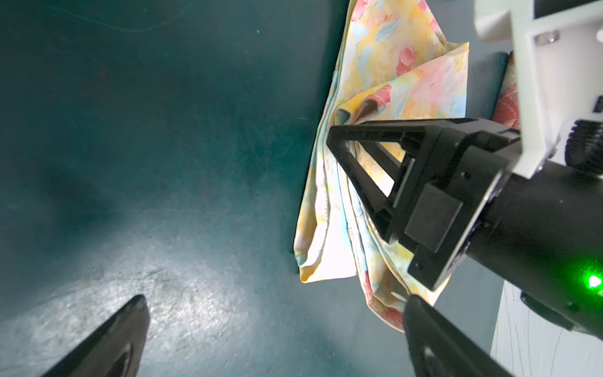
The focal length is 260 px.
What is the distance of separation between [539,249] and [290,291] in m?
0.142

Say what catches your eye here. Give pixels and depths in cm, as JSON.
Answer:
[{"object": "flowered skirt", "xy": [389, 61], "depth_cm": 21.8}]

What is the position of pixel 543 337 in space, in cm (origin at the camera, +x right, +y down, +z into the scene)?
(49.2, 28.3, 61.0)

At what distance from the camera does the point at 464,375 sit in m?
0.075

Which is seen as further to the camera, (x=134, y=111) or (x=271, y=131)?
(x=271, y=131)

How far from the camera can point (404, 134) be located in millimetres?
147

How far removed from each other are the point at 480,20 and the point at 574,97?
0.041m

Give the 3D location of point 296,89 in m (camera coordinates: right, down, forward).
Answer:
(-0.004, -0.064, 0.173)

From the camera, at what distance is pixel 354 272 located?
229 millimetres

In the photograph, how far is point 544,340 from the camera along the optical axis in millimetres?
610

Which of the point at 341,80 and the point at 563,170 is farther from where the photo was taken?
the point at 341,80

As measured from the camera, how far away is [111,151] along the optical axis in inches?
4.29

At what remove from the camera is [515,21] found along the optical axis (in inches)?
3.92

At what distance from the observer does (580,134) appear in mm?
121

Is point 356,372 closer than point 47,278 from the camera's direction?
No

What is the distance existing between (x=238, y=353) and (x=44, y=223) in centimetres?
13.5

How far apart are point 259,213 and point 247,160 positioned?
0.035 m

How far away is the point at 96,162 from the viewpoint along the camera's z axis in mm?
106
